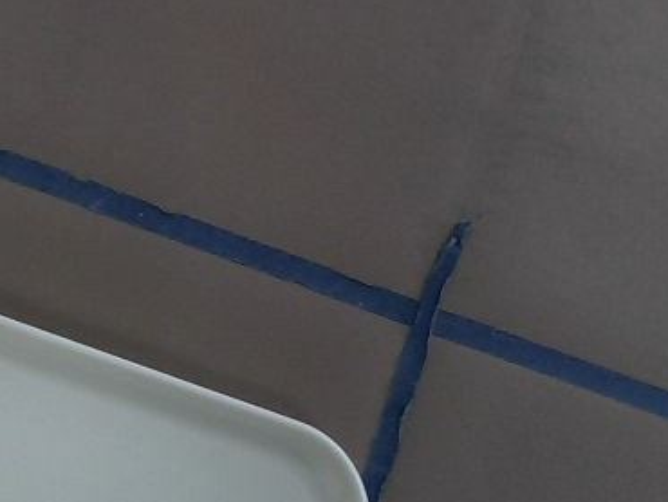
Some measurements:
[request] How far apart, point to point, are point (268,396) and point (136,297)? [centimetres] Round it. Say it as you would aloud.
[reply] Six centimetres
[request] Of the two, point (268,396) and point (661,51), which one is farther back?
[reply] Point (661,51)
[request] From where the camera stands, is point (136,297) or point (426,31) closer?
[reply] Point (136,297)
